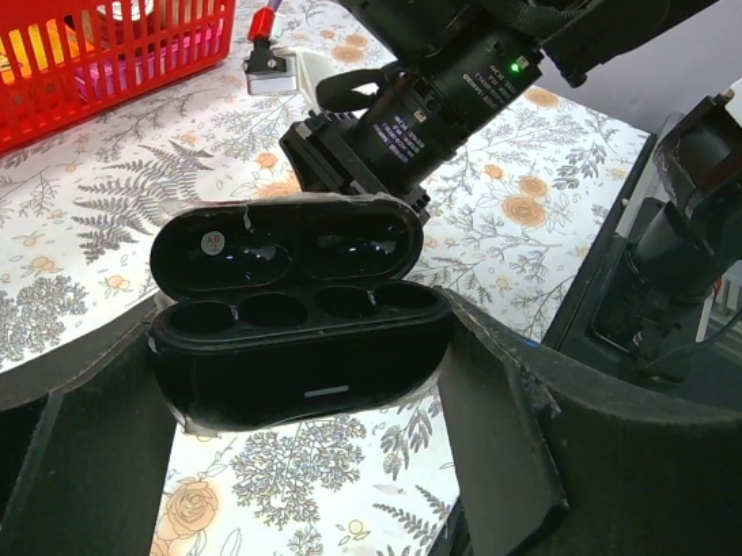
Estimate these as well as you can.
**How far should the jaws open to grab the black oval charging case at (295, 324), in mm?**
Around 62 millimetres across.

